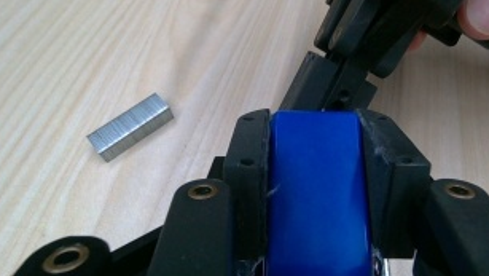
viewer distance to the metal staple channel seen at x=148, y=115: 16 cm.
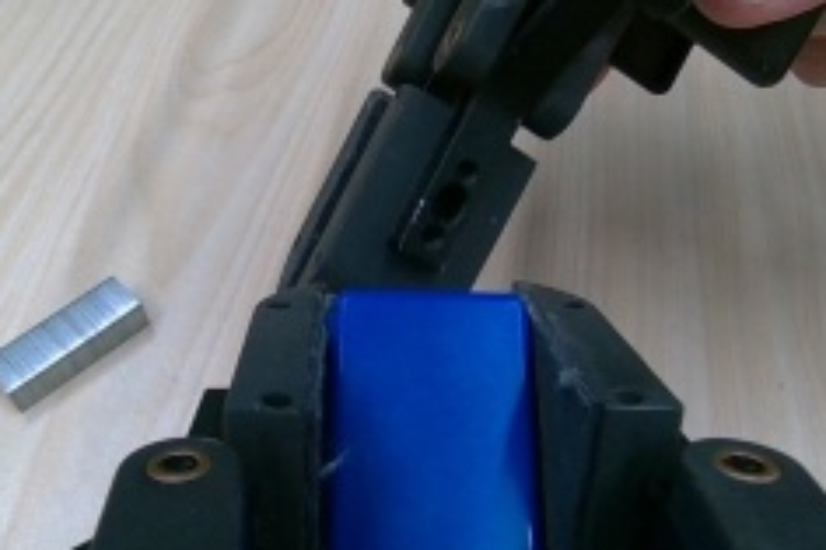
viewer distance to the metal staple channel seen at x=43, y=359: 17 cm.
